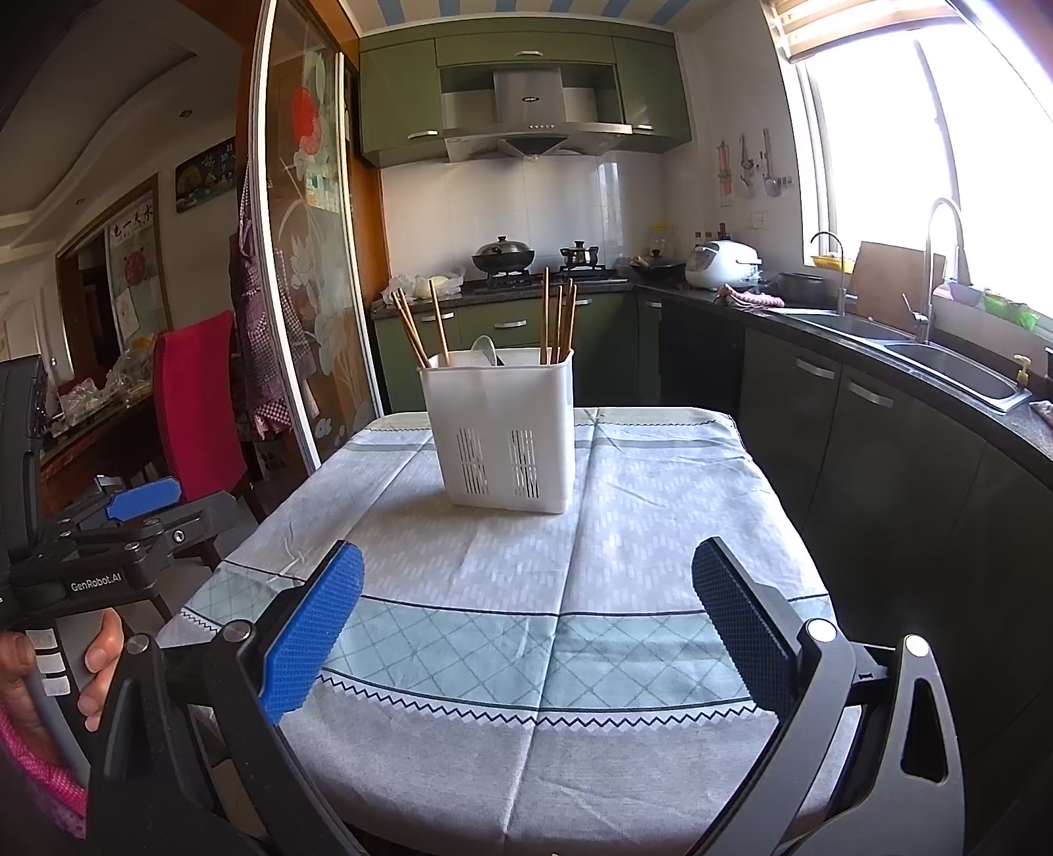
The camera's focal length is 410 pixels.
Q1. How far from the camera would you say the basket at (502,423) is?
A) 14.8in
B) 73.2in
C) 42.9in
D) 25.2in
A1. A

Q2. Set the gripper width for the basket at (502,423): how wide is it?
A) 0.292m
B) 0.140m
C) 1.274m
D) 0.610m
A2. B

